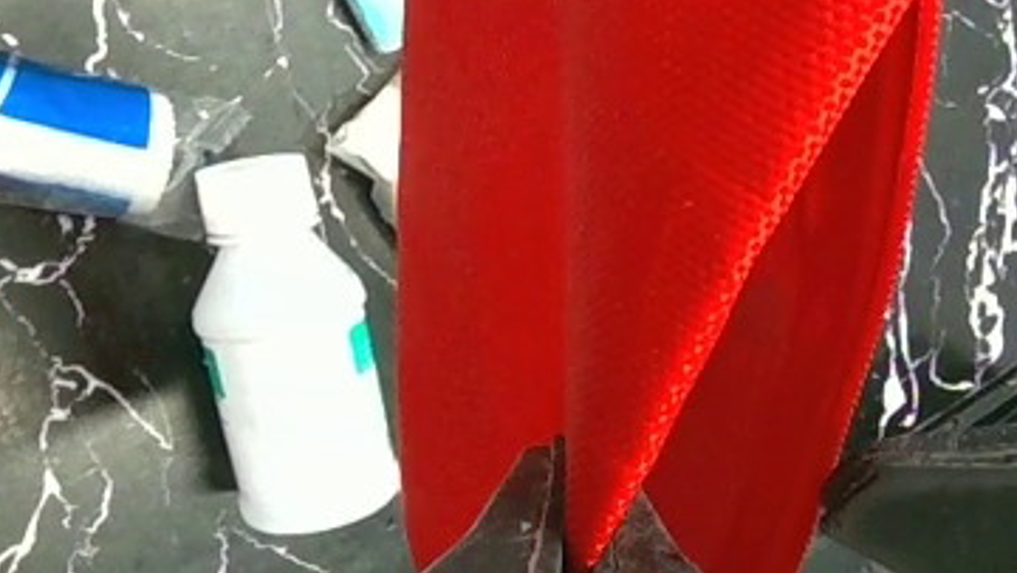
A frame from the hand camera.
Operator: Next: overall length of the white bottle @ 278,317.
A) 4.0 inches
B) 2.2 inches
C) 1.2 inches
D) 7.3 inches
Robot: A) 4.0 inches
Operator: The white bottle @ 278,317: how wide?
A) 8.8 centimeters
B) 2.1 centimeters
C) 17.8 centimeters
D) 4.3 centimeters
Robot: D) 4.3 centimeters
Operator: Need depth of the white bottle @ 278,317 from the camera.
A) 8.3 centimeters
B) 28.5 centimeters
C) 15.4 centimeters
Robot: B) 28.5 centimeters
